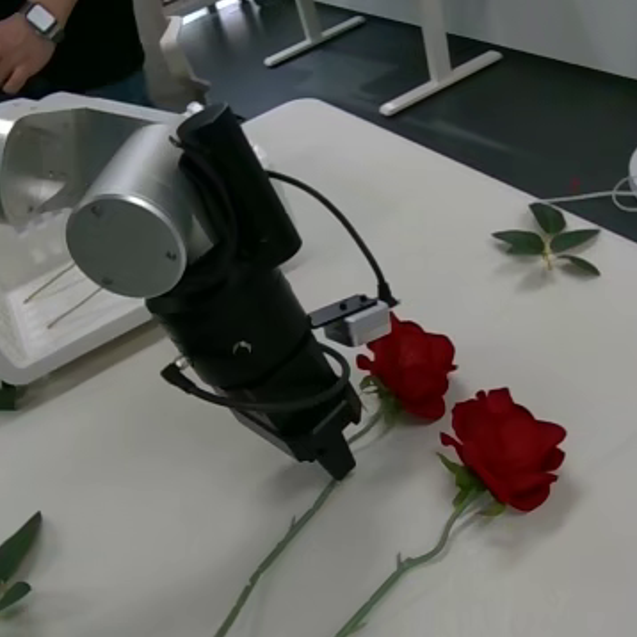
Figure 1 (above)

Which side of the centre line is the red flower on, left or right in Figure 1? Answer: Right.
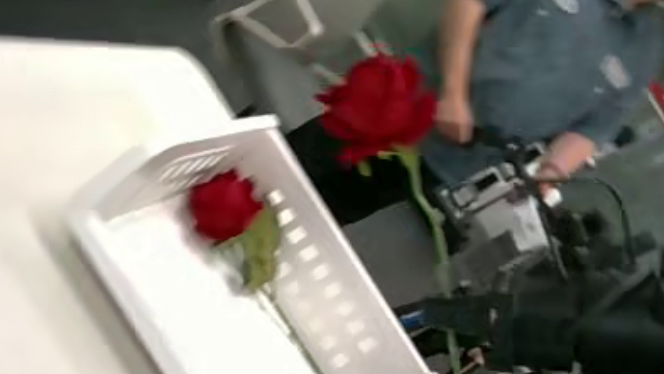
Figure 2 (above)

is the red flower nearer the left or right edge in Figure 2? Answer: Left.
